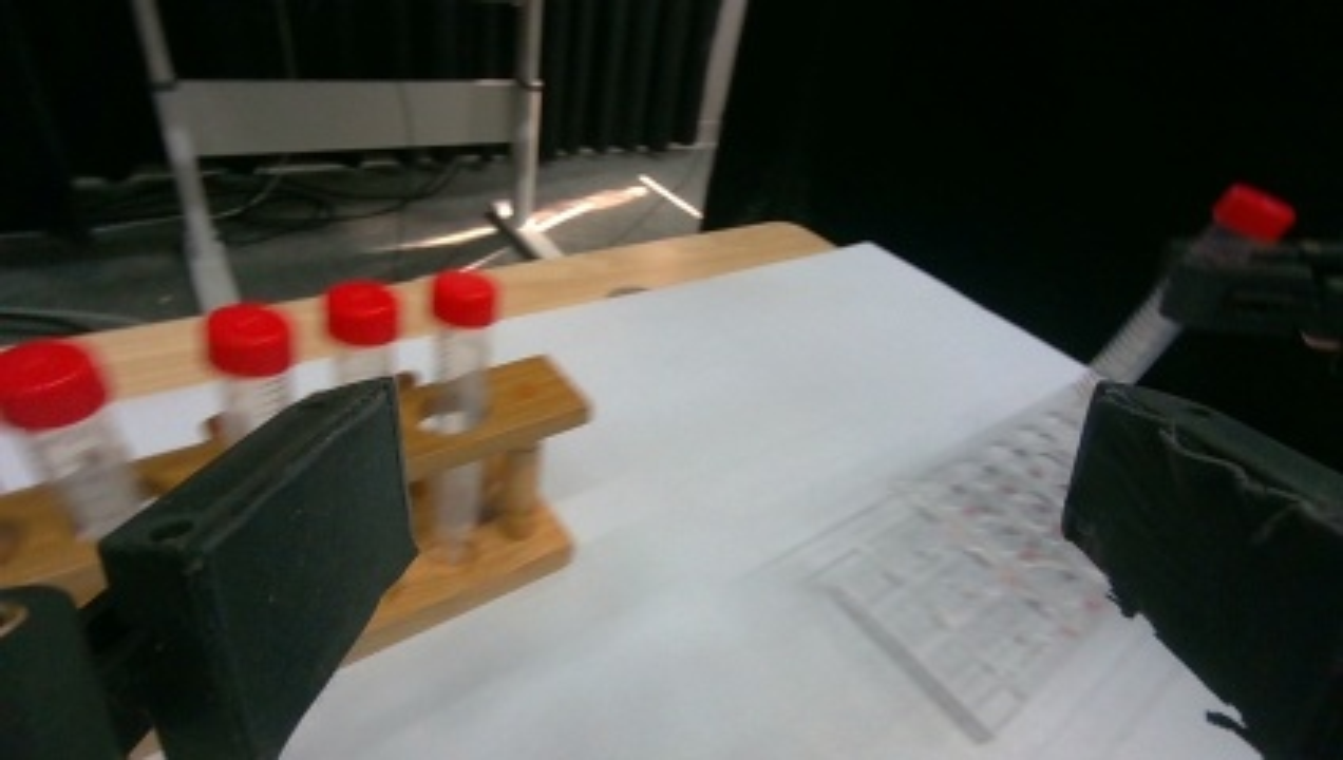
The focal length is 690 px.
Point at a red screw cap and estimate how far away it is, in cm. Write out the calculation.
Position in the image: (464, 289)
Endpoints: (436, 296), (496, 303)
Span in the image = sqrt((496 - 436)^2 + (303 - 296)^2) = 60 px
Physical span ≈ 1.7 cm
Distance = focal length * physical span / span in the image = 690 * 1.7 / 60 = 19.6 cm
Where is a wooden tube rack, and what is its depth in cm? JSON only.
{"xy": [521, 549], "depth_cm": 27.4}
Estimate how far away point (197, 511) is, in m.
0.060
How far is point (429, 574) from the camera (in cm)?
25.7
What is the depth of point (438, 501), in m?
0.243
